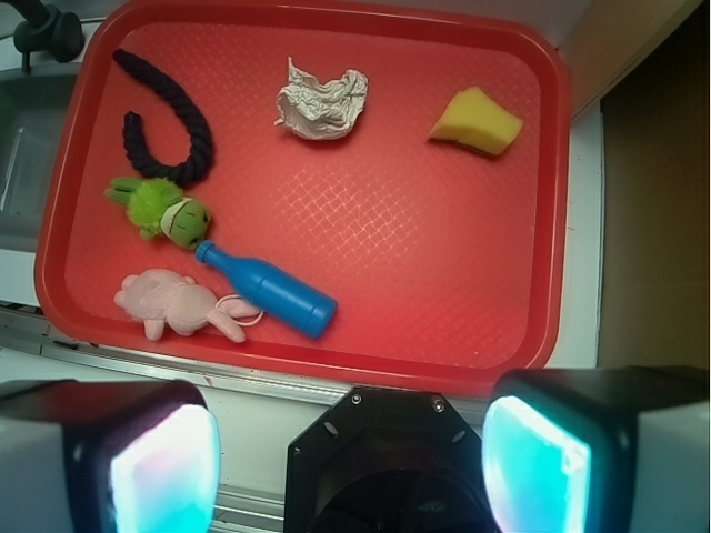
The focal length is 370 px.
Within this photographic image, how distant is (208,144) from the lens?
294 mm

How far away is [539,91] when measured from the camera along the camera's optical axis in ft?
0.970

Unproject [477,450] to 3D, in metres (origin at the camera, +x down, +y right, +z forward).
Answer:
(0.124, 0.097, 0.249)

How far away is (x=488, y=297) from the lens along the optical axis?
0.282 m

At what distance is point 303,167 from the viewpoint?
295 millimetres

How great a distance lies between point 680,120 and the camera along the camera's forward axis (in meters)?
0.210

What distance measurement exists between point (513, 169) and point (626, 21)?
0.123 metres

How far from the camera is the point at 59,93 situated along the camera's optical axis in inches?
12.69

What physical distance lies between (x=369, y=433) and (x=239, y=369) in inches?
4.31

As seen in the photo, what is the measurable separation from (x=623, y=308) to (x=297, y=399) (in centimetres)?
25.2

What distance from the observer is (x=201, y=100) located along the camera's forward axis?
0.305 m

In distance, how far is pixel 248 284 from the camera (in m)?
0.265

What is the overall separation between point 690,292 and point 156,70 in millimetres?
425

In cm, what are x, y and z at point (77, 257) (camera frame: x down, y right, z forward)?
(-1.3, -22.1, 29.9)

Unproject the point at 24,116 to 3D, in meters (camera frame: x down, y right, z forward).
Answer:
(-0.151, -0.303, 0.323)

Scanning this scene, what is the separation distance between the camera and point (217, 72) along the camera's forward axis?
306 mm

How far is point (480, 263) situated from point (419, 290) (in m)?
0.052

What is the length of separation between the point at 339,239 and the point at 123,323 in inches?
7.38
